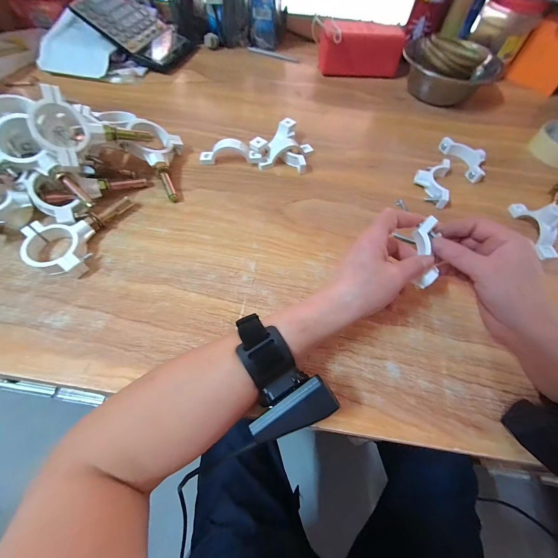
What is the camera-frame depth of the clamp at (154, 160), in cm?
37.7
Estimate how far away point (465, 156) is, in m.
0.41
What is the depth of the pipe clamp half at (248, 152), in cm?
39.7
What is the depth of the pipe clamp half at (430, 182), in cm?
39.3
